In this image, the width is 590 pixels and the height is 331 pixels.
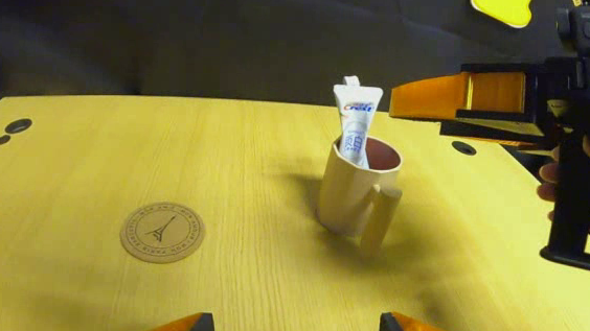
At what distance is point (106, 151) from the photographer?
429 millimetres

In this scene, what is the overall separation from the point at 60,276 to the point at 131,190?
0.153 metres

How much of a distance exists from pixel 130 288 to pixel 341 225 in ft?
0.757

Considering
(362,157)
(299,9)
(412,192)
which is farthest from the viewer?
(299,9)

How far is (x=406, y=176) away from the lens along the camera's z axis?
18.25 inches

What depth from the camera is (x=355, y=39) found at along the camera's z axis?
53.9cm

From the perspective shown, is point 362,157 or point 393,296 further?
point 362,157

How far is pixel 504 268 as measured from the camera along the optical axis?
327 mm

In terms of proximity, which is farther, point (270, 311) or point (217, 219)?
point (217, 219)

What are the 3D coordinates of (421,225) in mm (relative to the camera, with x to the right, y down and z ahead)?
(154, 82, 383)

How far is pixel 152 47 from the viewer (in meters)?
0.512

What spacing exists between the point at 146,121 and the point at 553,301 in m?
0.658

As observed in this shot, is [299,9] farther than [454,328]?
Yes

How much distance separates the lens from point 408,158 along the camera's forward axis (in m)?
0.507

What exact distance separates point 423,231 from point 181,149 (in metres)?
0.347

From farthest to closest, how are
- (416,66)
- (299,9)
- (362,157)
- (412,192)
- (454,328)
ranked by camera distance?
1. (416,66)
2. (299,9)
3. (412,192)
4. (362,157)
5. (454,328)

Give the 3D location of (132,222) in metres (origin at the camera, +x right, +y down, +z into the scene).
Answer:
(-0.176, 0.070, 0.327)

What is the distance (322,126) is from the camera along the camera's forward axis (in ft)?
1.898

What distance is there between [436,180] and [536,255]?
0.196 m

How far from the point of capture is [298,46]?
1.794 feet

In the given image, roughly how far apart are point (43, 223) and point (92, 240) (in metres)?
0.075

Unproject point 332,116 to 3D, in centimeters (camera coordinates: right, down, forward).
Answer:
(6.9, -10.4, 61.6)

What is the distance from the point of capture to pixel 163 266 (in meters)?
0.290
